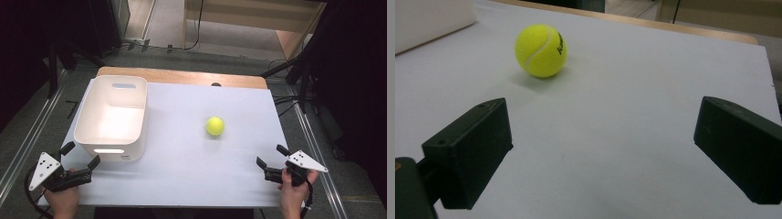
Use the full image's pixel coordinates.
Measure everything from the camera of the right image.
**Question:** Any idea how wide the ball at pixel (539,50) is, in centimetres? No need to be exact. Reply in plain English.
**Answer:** The true width of the ball at pixel (539,50) is 6cm.

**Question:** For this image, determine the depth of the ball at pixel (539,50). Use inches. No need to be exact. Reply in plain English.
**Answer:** The depth of the ball at pixel (539,50) is 9in.

